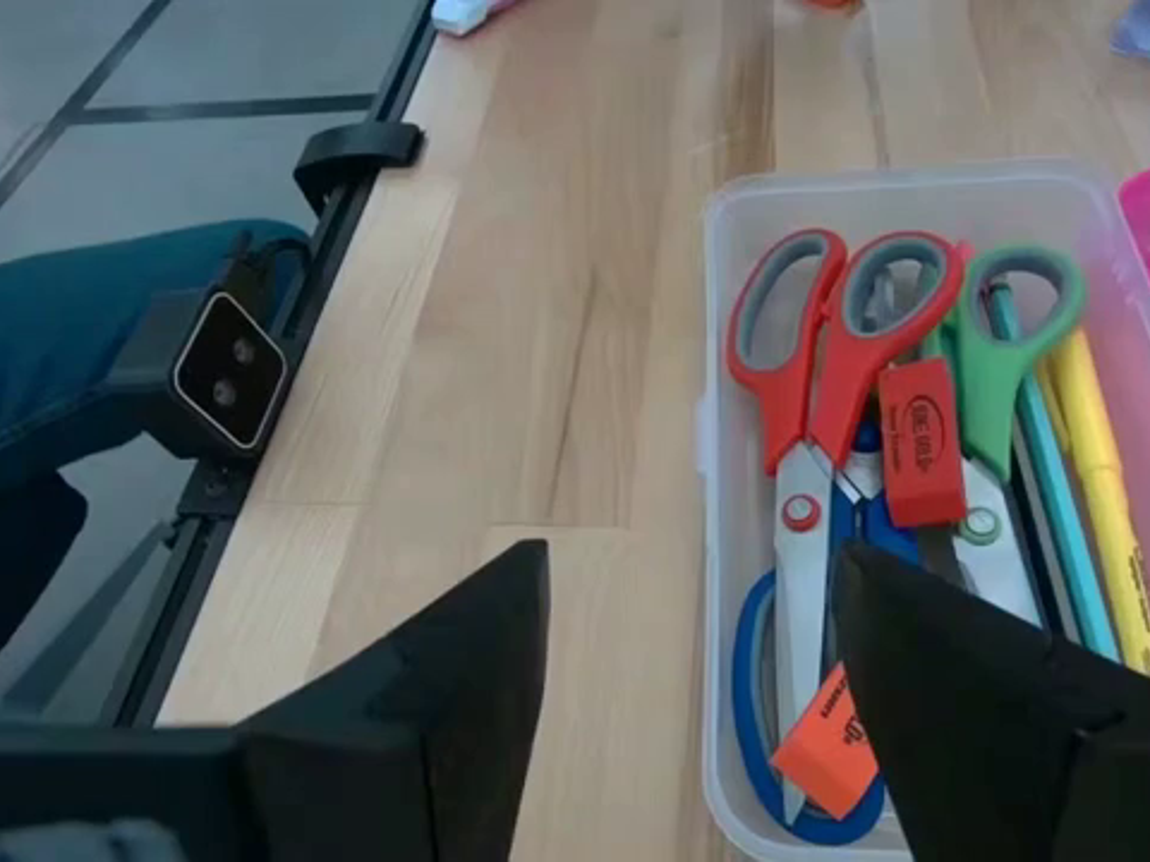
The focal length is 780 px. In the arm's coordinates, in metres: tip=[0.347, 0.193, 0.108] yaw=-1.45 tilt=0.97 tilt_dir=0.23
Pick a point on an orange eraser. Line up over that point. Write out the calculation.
Orange eraser: at (827, 762)
Spot straight below the gripper: (722, 723)
Error right in the picture ~ 0.022 m
Error up in the picture ~ -0.007 m
Picture right, in the arm's axes = (cos(yaw), sin(yaw)) = (cos(-1.45), sin(-1.45)) = (0.121, -0.993)
Picture up, in the arm's axes = (-sin(yaw), cos(yaw)) = (0.993, 0.121)
Move = error right * picture right + error up * picture up = 0.022 * (0.121, -0.993) + (-0.007) * (0.993, 0.121) = (-0.004, -0.023) m
Target = tip + move = (0.347, 0.193) + (-0.004, -0.023) = (0.343, 0.170) m
Distance to move = sqrt((-0.004)**2 + (-0.023)**2) = 0.023 m
Lined up before moving (within 0.02 m)? 0.023 >= 0.02, so no
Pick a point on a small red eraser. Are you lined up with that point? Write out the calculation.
Small red eraser: at (916, 396)
Spot straight below the gripper: (722, 723)
Error right in the picture ~ 0.063 m
Error up in the picture ~ 0.092 m
Picture right, in the arm's axes = (cos(yaw), sin(yaw)) = (cos(-1.45), sin(-1.45)) = (0.121, -0.993)
Picture up, in the arm's axes = (-sin(yaw), cos(yaw)) = (0.993, 0.121)
Move = error right * picture right + error up * picture up = 0.063 * (0.121, -0.993) + 0.092 * (0.993, 0.121) = (0.099, -0.051) m
Target = tip + move = (0.347, 0.193) + (0.099, -0.051) = (0.446, 0.142) m
Distance to move = sqrt(0.099**2 + (-0.051)**2) = 0.111 m
Lined up (within 0.02 m)? 0.111 >= 0.02, so no
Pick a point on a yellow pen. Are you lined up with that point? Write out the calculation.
Yellow pen: at (1098, 463)
Spot straight below the gripper: (722, 723)
Error right in the picture ~ 0.112 m
Error up in the picture ~ 0.073 m
Picture right, in the arm's axes = (cos(yaw), sin(yaw)) = (cos(-1.45), sin(-1.45)) = (0.121, -0.993)
Picture up, in the arm's axes = (-sin(yaw), cos(yaw)) = (0.993, 0.121)
Move = error right * picture right + error up * picture up = 0.112 * (0.121, -0.993) + 0.073 * (0.993, 0.121) = (0.086, -0.102) m
Target = tip + move = (0.347, 0.193) + (0.086, -0.102) = (0.433, 0.091) m
Distance to move = sqrt(0.086**2 + (-0.102)**2) = 0.133 m
Lined up (within 0.02 m)? 0.133 >= 0.02, so no
